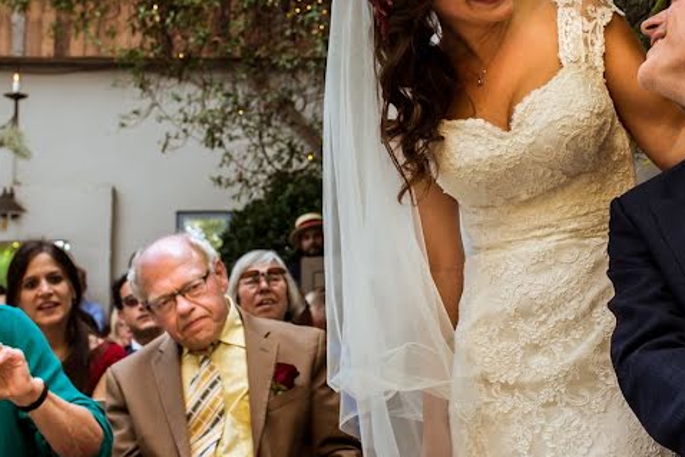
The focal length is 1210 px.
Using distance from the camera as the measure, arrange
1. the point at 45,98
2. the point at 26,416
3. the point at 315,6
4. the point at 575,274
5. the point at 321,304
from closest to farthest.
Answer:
1. the point at 575,274
2. the point at 26,416
3. the point at 321,304
4. the point at 315,6
5. the point at 45,98

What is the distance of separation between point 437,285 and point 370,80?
499 millimetres

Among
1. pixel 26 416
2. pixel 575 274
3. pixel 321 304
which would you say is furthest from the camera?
pixel 321 304

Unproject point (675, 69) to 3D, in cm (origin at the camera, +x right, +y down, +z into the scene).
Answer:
(59, -28, 208)

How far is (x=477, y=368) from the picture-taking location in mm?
2492

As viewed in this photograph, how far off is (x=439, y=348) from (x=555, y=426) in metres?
0.37

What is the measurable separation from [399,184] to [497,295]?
1.33 feet

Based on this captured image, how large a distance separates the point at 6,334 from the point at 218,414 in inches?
25.5

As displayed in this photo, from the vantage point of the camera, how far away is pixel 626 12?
14.4ft

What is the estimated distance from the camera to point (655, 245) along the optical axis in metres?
1.97

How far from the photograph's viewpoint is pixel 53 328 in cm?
494

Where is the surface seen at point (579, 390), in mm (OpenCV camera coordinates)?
(469, 320, 2381)

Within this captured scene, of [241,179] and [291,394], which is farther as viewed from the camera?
[241,179]

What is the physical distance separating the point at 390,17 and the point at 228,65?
245 inches

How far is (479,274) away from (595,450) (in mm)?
447

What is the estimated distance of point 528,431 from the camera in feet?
7.92

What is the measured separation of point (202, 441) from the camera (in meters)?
3.58

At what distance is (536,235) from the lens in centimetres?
250

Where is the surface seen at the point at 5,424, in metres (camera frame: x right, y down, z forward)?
(-0.89, 0.52, 3.30)

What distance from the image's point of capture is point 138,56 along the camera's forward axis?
29.0 feet

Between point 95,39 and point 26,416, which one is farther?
point 95,39

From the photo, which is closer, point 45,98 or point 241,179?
point 241,179

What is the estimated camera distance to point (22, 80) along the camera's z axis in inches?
506
